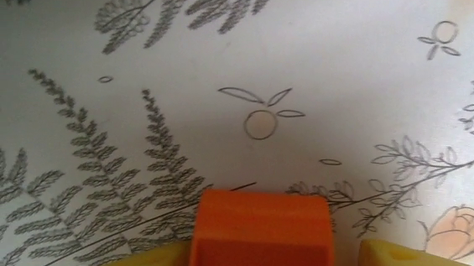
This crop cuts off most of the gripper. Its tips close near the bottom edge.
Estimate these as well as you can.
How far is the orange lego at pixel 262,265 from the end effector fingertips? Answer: about 1.9 cm
